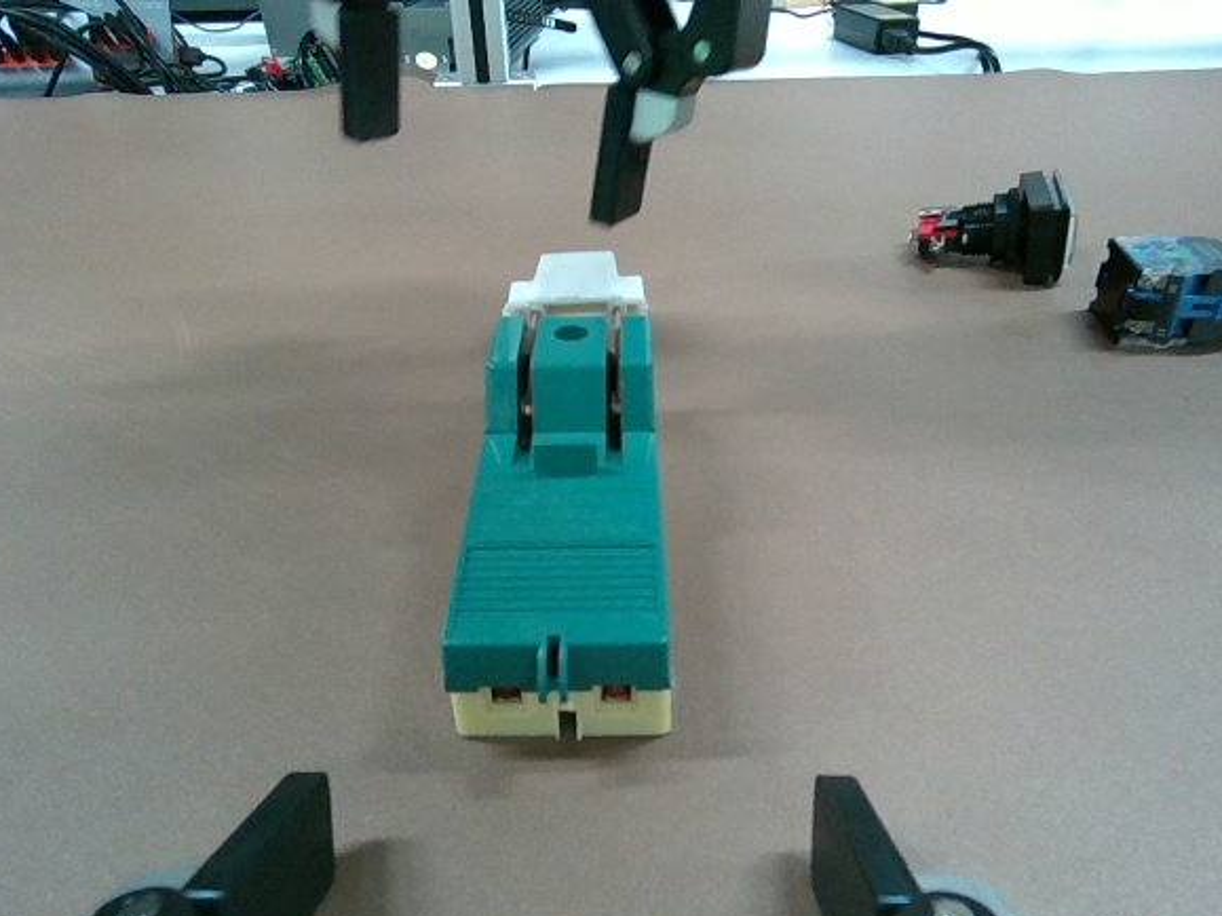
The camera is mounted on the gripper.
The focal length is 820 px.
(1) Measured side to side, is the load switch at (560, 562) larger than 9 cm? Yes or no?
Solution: no
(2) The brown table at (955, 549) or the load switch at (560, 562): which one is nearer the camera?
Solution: the load switch
